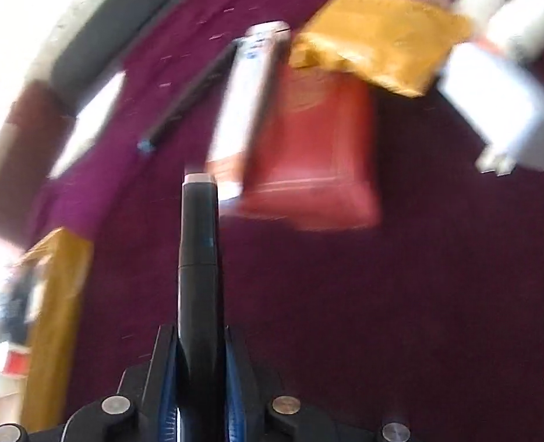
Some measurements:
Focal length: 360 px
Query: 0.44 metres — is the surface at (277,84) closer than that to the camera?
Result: Yes.
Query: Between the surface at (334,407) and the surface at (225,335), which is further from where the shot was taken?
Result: surface at (334,407)
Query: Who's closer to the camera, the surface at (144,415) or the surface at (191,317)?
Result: surface at (144,415)
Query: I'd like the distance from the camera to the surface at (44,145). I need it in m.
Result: 1.448
